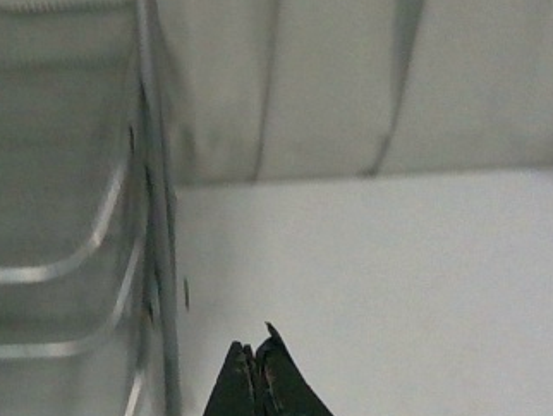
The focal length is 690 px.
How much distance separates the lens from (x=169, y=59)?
58.5cm

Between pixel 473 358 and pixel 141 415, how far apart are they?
0.232 m

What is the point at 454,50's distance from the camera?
2.012ft

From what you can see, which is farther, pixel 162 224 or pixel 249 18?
pixel 249 18

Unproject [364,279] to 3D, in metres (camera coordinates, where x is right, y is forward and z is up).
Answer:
(0.069, 0.568, -0.057)

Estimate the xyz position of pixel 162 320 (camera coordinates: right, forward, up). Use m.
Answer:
(-0.072, 0.428, -0.071)

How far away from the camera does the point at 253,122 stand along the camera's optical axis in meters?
0.638

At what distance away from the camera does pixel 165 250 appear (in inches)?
16.06

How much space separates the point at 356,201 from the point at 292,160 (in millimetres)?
72

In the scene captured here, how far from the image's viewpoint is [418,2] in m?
0.592

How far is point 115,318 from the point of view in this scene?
0.315m

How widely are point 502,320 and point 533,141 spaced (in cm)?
23.2

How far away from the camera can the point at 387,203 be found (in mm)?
673

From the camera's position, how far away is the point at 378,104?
64.2 cm

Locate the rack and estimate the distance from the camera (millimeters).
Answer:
[153,177], 386 millimeters

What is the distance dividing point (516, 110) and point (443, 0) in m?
0.146

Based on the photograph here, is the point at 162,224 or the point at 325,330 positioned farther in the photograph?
the point at 325,330

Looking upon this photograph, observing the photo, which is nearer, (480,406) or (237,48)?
(480,406)
